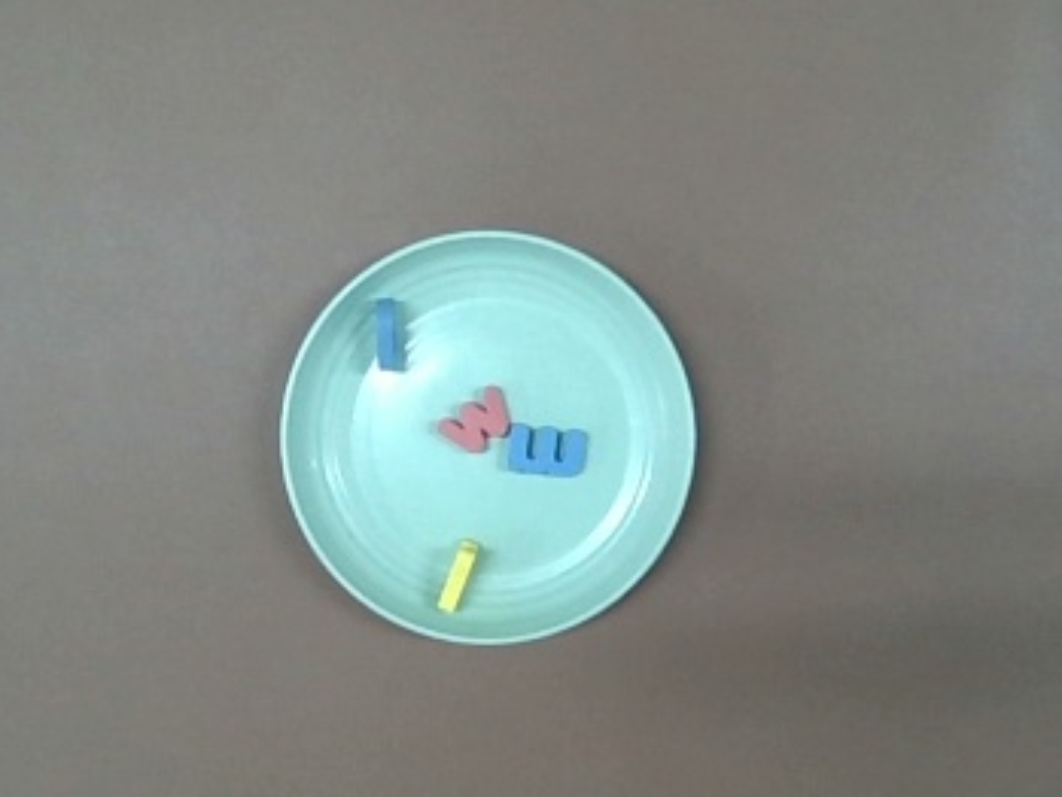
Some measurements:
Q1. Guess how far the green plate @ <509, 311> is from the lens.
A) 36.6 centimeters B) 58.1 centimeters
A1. B

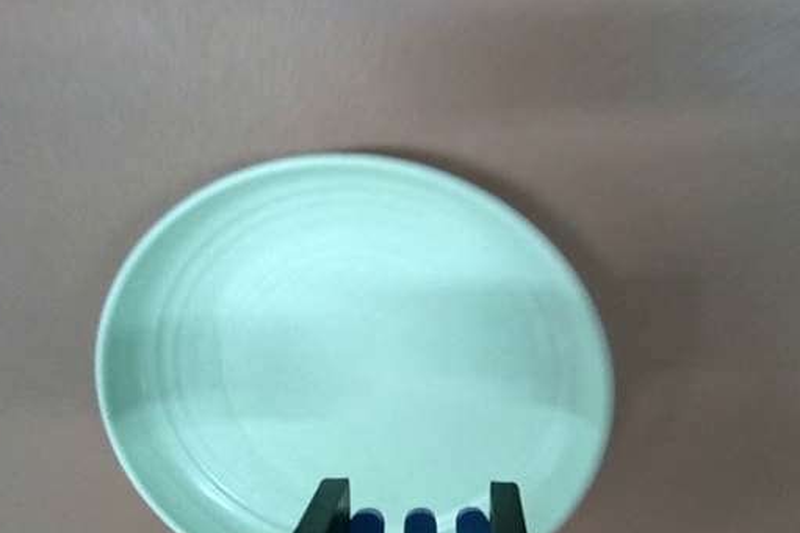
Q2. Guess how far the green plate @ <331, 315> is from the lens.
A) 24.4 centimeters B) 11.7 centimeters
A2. A

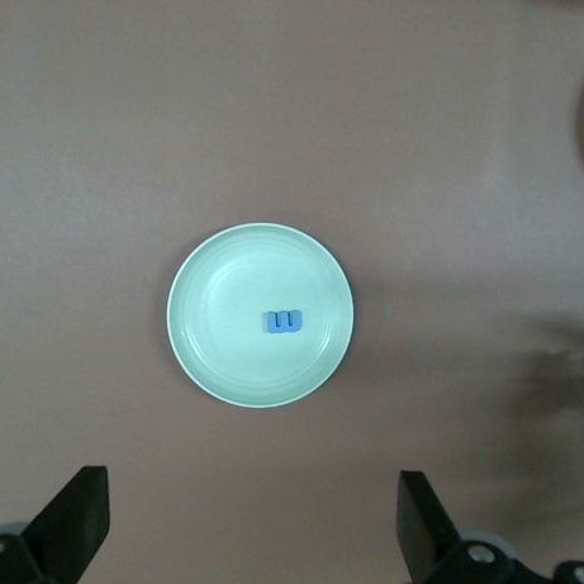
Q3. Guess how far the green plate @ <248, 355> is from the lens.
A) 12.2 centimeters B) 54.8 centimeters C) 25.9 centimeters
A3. B

